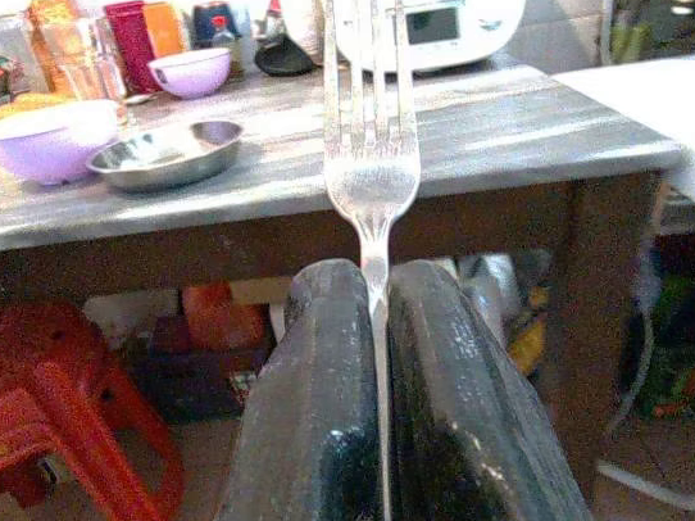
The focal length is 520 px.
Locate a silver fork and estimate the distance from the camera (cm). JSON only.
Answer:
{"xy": [369, 136], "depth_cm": 13.0}

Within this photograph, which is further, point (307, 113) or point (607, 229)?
point (307, 113)

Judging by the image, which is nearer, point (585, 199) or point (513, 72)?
point (585, 199)

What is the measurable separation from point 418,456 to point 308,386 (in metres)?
0.016

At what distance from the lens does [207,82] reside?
860 mm

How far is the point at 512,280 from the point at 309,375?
3.407 ft

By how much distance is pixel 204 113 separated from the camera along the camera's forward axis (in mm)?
757

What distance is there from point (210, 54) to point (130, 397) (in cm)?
61.9

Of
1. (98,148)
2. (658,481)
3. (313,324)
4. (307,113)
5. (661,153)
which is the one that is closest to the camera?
(313,324)

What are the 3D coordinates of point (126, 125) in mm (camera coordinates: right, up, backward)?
(-325, 199, -756)

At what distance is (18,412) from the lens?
0.674 meters

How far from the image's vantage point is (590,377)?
55.3 centimetres

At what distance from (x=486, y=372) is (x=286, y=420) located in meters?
0.025

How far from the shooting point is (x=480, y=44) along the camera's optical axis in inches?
28.47

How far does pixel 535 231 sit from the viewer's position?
0.459m

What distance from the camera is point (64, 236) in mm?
441

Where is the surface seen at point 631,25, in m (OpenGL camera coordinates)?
(0.457, 0.379, -0.853)

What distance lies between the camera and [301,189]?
1.407 ft
